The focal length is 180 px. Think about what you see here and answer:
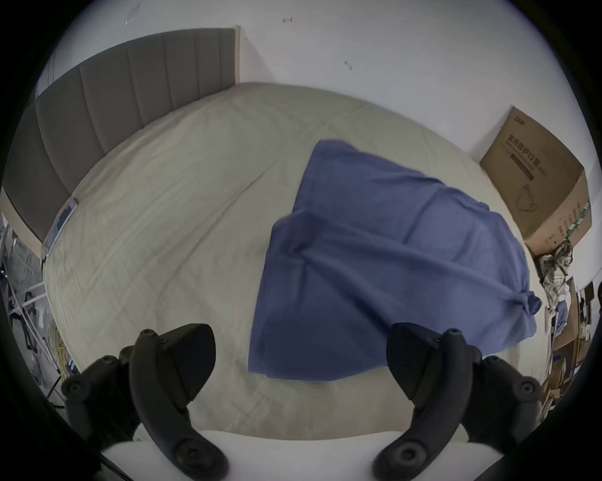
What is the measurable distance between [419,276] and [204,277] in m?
0.24

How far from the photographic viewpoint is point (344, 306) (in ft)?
0.51

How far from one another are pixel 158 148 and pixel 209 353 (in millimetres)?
412

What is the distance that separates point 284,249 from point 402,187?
23.8cm

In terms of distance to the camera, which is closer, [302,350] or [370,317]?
[302,350]

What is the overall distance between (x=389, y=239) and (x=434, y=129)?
96.0cm

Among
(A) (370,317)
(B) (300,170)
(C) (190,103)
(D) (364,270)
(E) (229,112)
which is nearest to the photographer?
(A) (370,317)

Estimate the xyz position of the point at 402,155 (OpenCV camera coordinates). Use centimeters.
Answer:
(23.7, -20.3, 34.6)

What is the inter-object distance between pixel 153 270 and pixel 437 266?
0.34 metres

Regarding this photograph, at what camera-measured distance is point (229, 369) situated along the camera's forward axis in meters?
0.11

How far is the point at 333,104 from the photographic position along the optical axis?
0.51 meters

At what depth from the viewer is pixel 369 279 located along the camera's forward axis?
0.570 feet

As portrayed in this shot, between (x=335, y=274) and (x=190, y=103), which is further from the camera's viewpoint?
(x=190, y=103)

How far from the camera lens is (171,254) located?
15.7 cm

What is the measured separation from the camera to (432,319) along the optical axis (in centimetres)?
15.5

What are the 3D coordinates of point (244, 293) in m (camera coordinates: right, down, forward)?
(-0.051, 0.047, 0.150)

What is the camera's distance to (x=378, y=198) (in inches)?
9.53

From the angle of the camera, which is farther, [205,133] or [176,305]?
[205,133]

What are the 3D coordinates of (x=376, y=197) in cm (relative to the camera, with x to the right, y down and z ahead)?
(11.1, -6.5, 24.4)

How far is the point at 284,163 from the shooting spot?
0.26 m

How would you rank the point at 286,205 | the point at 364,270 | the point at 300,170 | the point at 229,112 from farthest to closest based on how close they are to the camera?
the point at 229,112
the point at 300,170
the point at 286,205
the point at 364,270

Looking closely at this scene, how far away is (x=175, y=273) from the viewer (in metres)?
0.15

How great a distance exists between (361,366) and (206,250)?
18.5 centimetres
